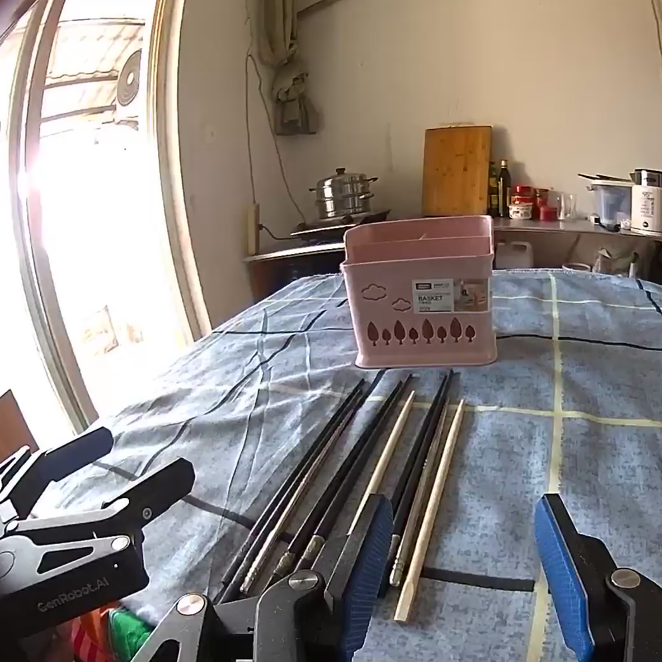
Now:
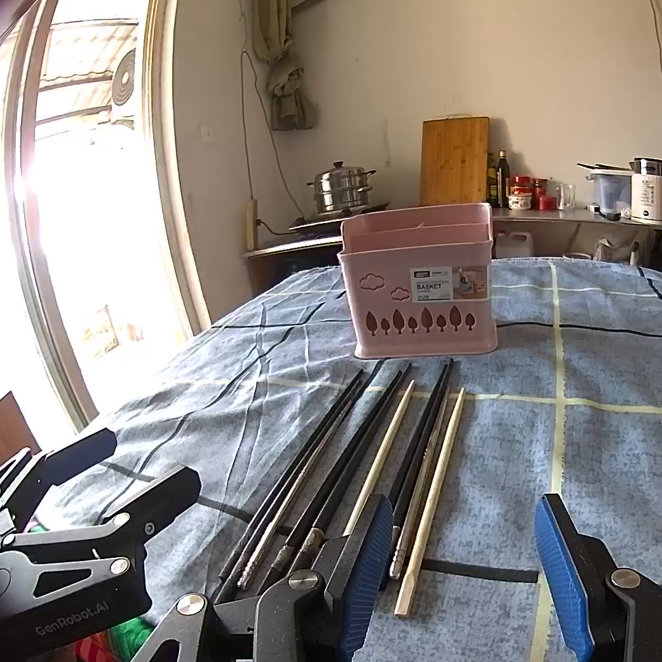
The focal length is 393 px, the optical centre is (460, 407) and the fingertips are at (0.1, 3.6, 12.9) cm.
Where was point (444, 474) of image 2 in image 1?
[443, 484]
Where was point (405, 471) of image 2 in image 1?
[405, 480]
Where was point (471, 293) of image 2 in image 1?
[471, 305]
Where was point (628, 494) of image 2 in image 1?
[623, 506]
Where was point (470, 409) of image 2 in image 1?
[469, 420]
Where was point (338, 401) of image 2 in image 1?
[340, 410]
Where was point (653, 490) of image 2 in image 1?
[648, 502]
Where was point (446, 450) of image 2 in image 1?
[445, 460]
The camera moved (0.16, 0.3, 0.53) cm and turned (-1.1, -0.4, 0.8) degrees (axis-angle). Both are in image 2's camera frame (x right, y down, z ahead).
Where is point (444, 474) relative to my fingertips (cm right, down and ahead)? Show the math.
In image 1: (443, 484)
Lens distortion: small
Without the rotation = (443, 484) rotated by (1.1, 0.4, -0.8) degrees = (447, 476)
Disparity in x = 447 - 444 = 3 px, too small to triangulate
Depth by eye ≈ 24.2 cm
Right of the camera = (x - centre x) × depth / focal length = (444 - 460) × 24.2 / 393 = -1.0 cm
Down from the camera = (y - centre y) × depth / focal length = (474 - 407) × 24.2 / 393 = 4.1 cm
From the fingertips = (right, down, depth) - fingertips = (-1.0, 4.1, 24.2) - (0.1, 3.6, 12.9) = (-1.1, 0.5, 11.3) cm
Would the fingertips close on that exact spot? no
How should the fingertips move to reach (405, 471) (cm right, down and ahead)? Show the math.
In image 1: (405, 480)
Lens distortion: small
Without the rotation = (405, 480) rotated by (1.1, 0.4, -0.8) degrees = (409, 473)
Disparity in x = 409 - 405 = 4 px, too small to triangulate
Depth by eye ≈ 24.8 cm
Right of the camera = (x - centre x) × depth / focal length = (405 - 460) × 24.8 / 393 = -3.5 cm
Down from the camera = (y - centre y) × depth / focal length = (471 - 407) × 24.8 / 393 = 4.0 cm
From the fingertips = (right, down, depth) - fingertips = (-3.5, 4.0, 24.8) - (0.1, 3.6, 12.9) = (-3.6, 0.4, 11.9) cm
Would the fingertips close on that exact spot? no
